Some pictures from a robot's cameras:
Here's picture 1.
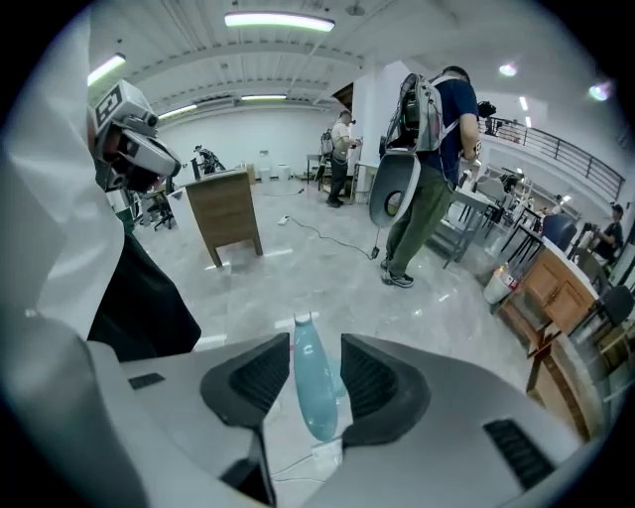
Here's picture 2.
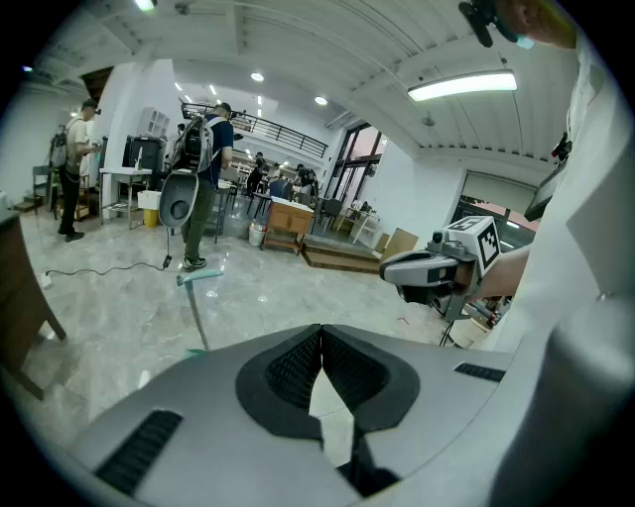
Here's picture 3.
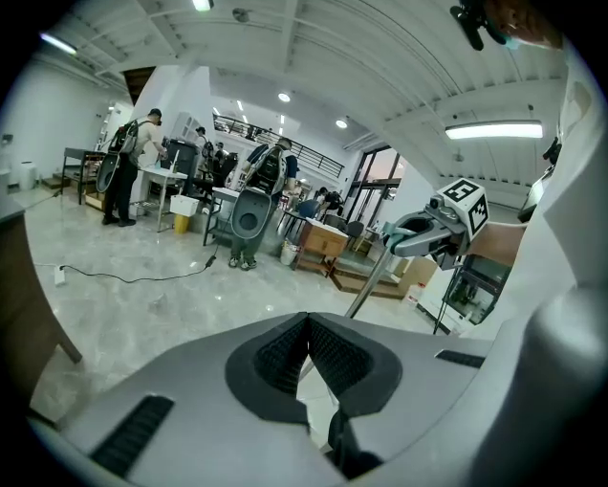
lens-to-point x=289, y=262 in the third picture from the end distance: 130.9 cm.
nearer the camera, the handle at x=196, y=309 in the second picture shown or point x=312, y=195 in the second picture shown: The handle at x=196, y=309 in the second picture shown.
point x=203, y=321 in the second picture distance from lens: 82.6 cm.
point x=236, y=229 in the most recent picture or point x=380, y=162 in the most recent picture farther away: Point x=380, y=162 in the most recent picture.
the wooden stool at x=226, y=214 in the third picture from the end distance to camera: 101.5 cm.
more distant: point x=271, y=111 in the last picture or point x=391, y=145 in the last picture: Point x=271, y=111 in the last picture.
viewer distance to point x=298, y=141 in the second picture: 570.0 cm.
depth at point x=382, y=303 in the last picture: 209.8 cm.
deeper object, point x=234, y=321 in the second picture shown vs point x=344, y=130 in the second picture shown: Point x=344, y=130 in the second picture shown.
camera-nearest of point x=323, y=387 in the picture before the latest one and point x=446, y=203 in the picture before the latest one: Point x=323, y=387 in the picture before the latest one.
